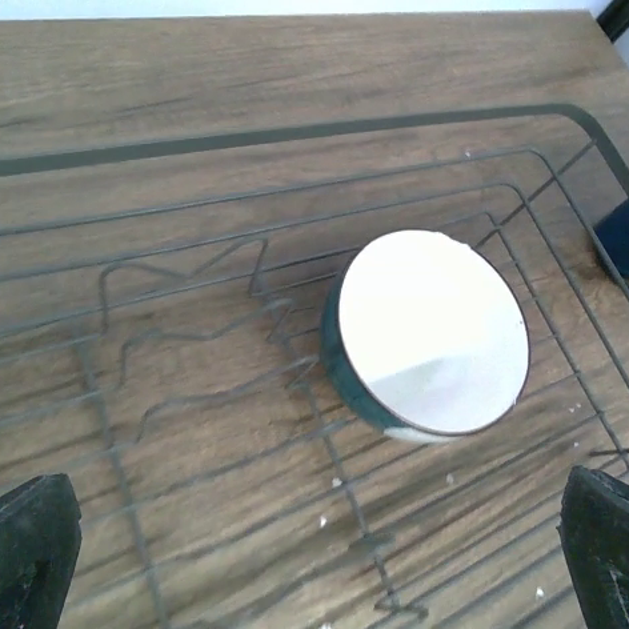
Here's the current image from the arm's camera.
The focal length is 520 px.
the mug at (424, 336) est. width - 109 millimetres
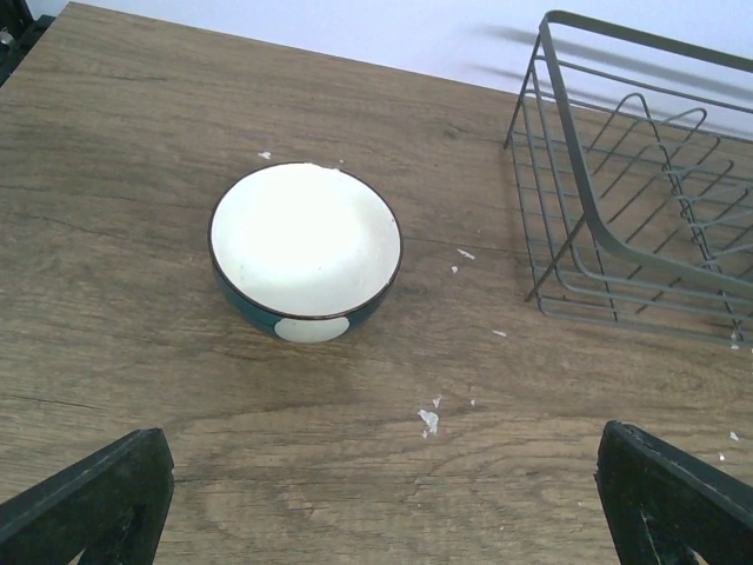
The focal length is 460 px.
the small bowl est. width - 114 millimetres
